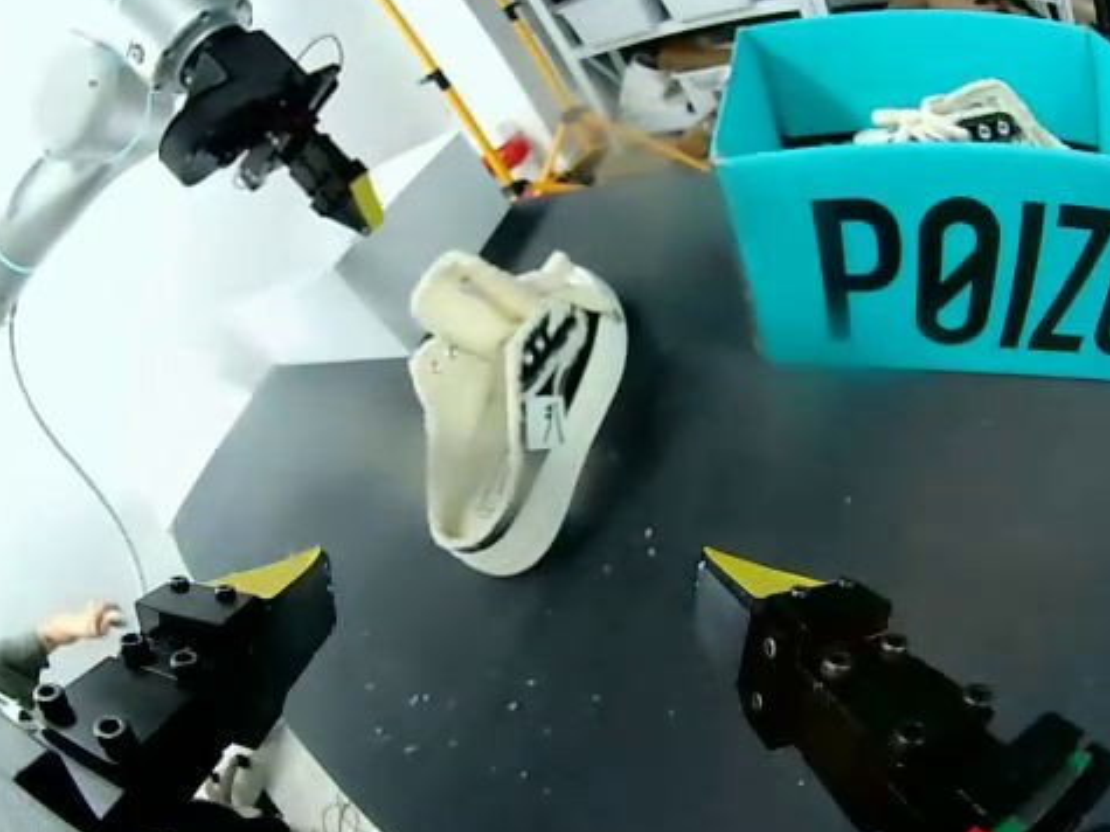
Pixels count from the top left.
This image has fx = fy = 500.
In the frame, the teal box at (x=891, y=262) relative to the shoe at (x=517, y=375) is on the right.
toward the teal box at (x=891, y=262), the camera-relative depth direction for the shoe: closer
